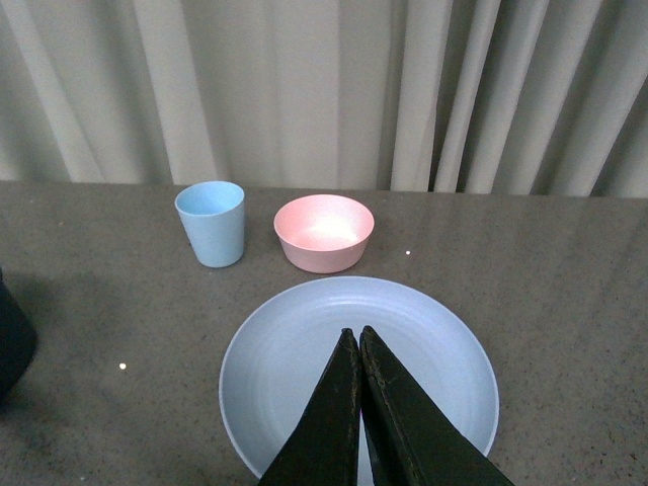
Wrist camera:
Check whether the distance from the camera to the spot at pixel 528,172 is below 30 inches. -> Yes
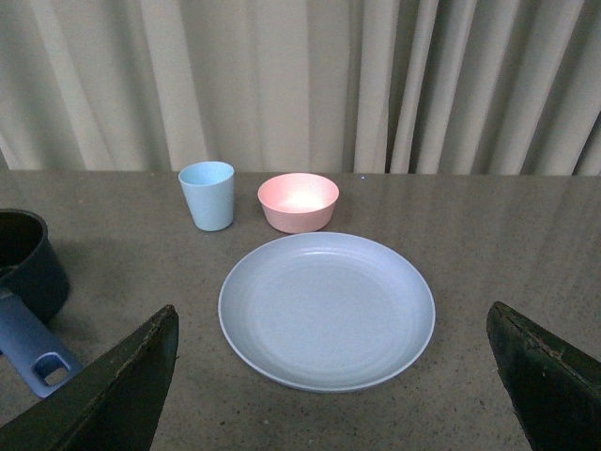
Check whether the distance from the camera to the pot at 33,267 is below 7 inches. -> No
